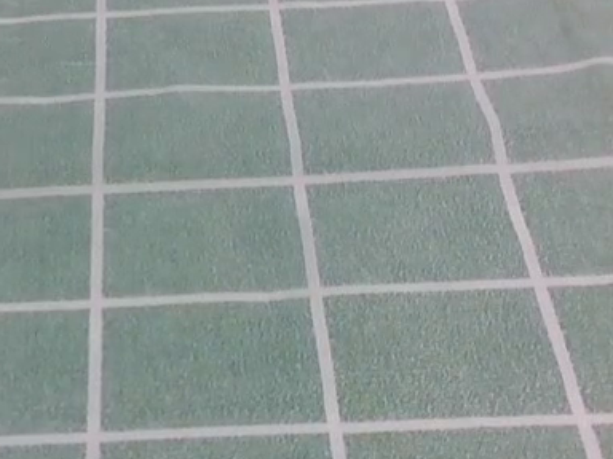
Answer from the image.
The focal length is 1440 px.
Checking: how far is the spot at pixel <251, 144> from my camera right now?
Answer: 36.2 cm
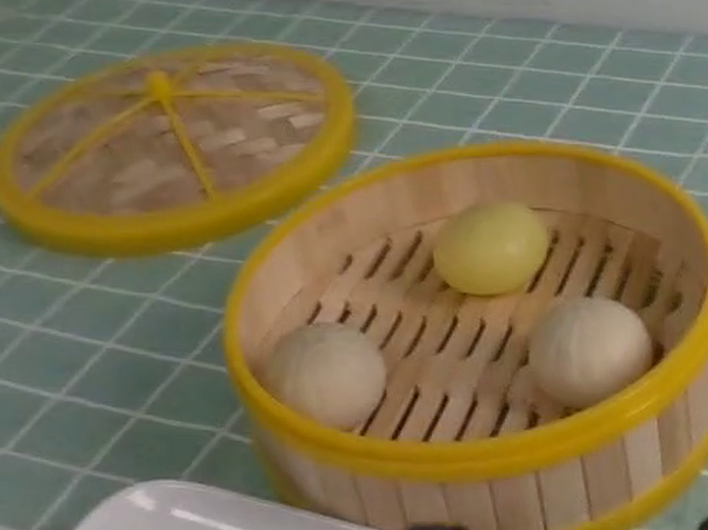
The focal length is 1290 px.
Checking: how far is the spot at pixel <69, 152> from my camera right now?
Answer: 83.3 cm
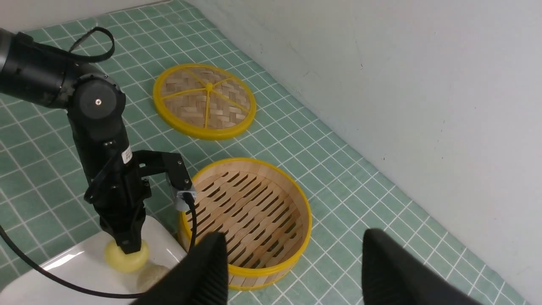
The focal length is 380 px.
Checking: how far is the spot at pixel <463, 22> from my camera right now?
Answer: 64.1 cm
